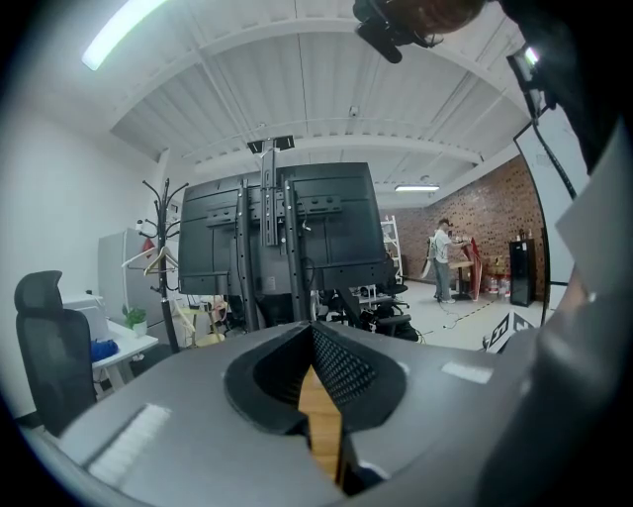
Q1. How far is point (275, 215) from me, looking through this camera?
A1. 23.5 inches

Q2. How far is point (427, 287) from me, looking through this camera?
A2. 124.0 inches

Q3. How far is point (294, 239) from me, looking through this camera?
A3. 21.8 inches

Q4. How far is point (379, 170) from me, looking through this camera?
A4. 102.2 inches

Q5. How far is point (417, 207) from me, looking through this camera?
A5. 143.8 inches

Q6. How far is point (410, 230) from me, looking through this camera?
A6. 152.3 inches

